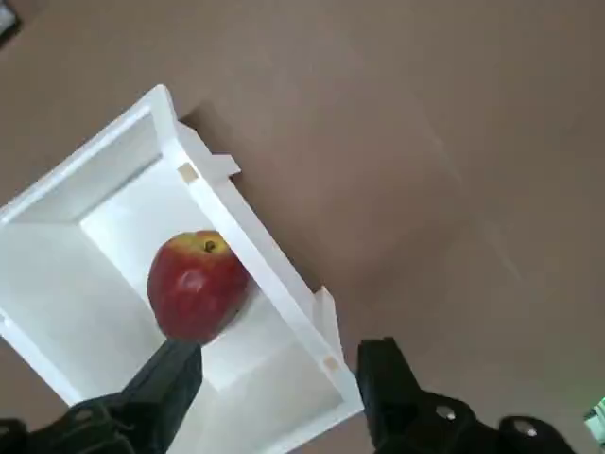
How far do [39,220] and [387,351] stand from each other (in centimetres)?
26.9

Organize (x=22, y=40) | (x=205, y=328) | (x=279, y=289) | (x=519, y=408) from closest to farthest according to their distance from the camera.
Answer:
(x=279, y=289) → (x=205, y=328) → (x=22, y=40) → (x=519, y=408)

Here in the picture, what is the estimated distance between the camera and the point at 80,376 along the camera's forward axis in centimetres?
22.5

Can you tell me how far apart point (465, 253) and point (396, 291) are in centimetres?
6.7

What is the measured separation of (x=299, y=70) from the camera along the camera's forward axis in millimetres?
284

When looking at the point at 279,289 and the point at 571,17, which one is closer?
the point at 279,289

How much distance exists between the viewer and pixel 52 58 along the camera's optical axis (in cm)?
28.4

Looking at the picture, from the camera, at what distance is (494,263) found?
313 mm

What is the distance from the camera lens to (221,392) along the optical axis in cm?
33.2

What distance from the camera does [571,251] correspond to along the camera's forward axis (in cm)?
31.0

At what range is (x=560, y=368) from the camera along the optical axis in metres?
0.332

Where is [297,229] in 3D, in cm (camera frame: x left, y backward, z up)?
(0.7, -30.8, 0.1)

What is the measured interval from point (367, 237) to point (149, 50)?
0.749 ft

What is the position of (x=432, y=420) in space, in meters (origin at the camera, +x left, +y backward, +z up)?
(-0.031, -0.090, -0.047)

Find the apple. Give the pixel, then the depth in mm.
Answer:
(197,286), 246 mm

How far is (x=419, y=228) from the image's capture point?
307mm

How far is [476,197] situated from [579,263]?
0.359ft
